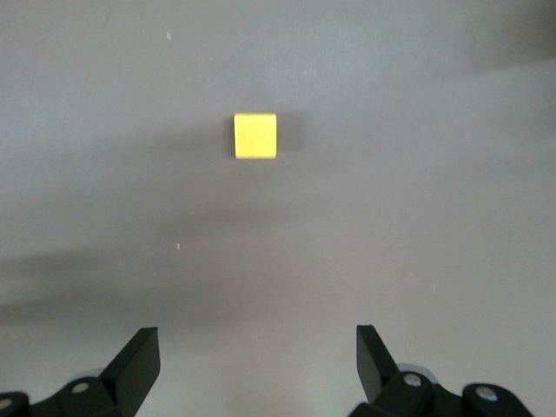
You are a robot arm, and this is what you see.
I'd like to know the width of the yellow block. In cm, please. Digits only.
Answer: 4.9
